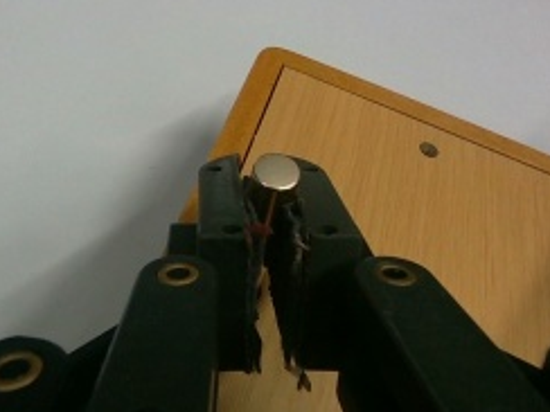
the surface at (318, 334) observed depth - 8.2 centimeters
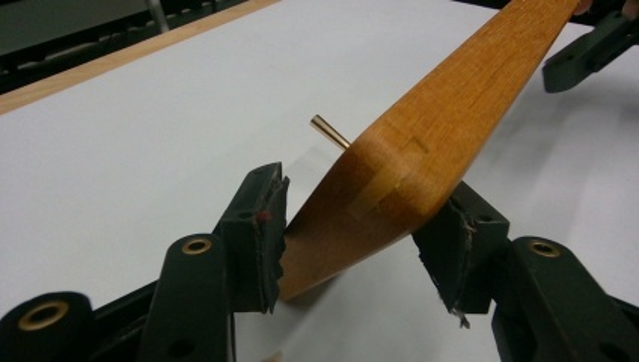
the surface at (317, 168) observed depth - 22.4 centimeters
